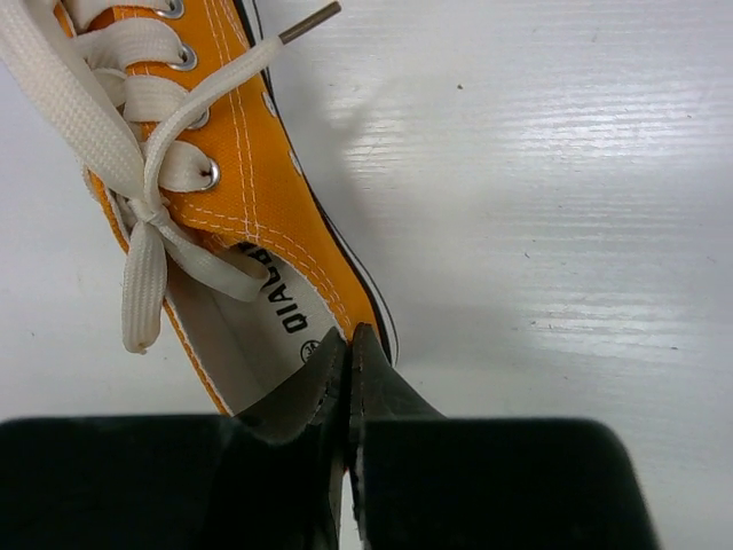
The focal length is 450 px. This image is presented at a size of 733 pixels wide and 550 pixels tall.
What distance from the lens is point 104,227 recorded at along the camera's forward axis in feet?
0.68

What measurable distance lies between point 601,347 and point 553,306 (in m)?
0.03

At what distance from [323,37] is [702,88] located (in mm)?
137

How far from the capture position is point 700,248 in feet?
0.55

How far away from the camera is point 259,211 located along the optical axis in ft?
0.45

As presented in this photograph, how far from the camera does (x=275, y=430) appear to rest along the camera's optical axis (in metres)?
0.07

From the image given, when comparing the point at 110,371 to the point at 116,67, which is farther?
the point at 110,371

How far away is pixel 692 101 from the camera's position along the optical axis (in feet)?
0.52

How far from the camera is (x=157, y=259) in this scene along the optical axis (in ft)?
0.43

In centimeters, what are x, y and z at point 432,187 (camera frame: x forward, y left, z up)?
(17.8, -2.5, 3.6)

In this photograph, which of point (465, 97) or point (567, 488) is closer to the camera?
point (567, 488)

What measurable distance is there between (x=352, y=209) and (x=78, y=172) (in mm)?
127

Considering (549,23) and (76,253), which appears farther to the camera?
(76,253)

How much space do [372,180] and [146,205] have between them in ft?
0.28

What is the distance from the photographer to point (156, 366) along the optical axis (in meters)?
0.22

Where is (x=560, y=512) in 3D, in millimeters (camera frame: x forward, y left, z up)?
(30, -13, -16)

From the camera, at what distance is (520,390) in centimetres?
18.9

